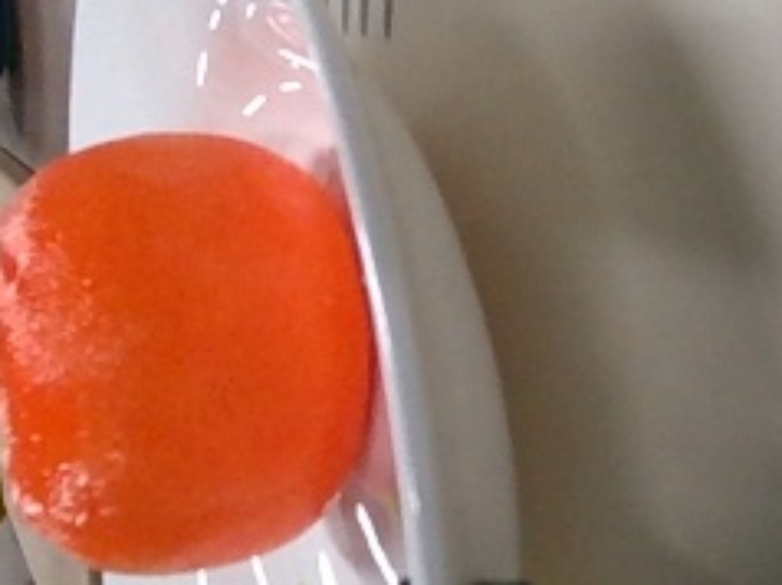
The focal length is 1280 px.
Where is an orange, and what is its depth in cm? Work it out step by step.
Location: (179, 359)
Endpoints: (157, 137), (205, 565)
Span in the image = sqrt((205 - 157)^2 + (565 - 137)^2) = 431 px
Actual span: about 6.9 cm
Distance = focal length * actual span / span in the image = 1280 * 6.9 / 431 = 20.5 cm
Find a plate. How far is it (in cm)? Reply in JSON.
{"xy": [202, 27], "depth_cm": 25.8}
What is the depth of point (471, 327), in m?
0.163
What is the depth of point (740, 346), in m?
0.154
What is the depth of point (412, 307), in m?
0.141
